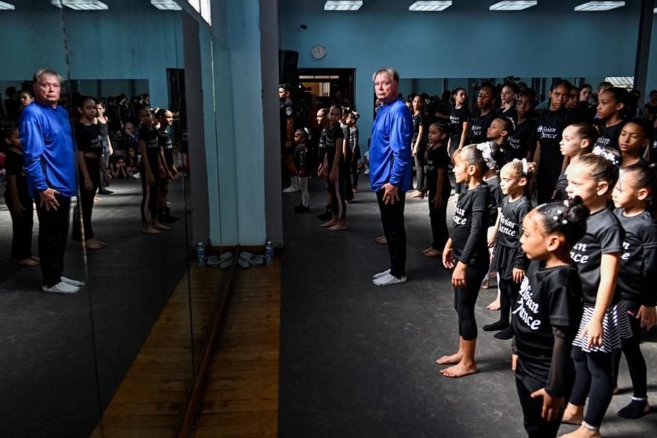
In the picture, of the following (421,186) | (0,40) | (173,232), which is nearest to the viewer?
(0,40)

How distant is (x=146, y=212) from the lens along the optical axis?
2.22 meters

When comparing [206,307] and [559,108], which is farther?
[559,108]

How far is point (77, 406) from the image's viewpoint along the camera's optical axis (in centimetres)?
132

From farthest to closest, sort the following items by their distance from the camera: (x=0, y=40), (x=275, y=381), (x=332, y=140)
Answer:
1. (x=332, y=140)
2. (x=275, y=381)
3. (x=0, y=40)

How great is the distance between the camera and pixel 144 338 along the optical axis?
6.75 ft

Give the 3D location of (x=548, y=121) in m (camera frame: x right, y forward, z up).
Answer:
(2.18, 5.55, 0.96)

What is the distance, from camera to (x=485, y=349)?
11.9 ft

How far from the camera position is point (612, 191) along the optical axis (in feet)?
9.07

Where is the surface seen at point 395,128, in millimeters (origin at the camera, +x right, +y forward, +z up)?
(534, 4441, 717)

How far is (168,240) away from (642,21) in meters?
11.1

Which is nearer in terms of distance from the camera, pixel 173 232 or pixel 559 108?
pixel 173 232

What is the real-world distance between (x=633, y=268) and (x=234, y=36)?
3.90 meters

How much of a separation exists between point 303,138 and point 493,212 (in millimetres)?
4131

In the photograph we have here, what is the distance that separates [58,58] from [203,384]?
91.3 inches

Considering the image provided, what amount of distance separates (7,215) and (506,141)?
4.81 metres

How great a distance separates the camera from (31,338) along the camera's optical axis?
44.3 inches

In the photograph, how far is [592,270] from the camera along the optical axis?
2.63 meters

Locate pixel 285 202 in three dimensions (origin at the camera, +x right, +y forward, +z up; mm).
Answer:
(-654, 8454, 254)

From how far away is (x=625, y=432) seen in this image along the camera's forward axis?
8.81 feet

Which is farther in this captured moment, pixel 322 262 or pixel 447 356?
pixel 322 262

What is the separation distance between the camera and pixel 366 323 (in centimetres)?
400

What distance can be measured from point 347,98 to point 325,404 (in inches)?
435
